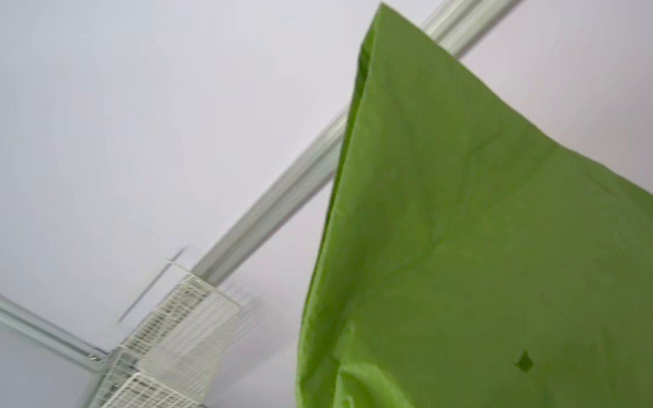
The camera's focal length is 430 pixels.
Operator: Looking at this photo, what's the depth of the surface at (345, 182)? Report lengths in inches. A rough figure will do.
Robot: 4 in
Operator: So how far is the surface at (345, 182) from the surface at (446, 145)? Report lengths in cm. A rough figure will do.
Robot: 4 cm
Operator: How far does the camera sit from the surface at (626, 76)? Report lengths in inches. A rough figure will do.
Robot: 15 in
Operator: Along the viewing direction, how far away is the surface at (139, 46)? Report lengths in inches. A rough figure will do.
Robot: 18 in
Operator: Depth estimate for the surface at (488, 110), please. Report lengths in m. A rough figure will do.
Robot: 0.14 m
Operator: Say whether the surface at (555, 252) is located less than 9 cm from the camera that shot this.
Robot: No
